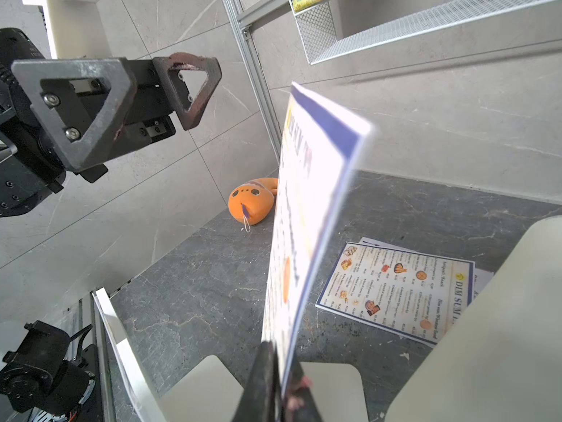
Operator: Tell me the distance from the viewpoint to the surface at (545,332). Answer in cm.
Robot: Somewhere near 28.3 centimeters.
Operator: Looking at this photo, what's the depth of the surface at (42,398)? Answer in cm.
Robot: Somewhere near 36.5 centimeters.
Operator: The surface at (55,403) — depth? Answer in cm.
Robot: It's about 38.0 centimeters away.
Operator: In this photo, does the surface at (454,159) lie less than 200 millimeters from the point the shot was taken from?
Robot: No.
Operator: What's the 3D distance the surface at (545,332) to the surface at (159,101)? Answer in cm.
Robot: My estimate is 48.9 centimeters.
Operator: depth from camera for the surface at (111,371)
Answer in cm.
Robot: 45.2 centimeters or so.
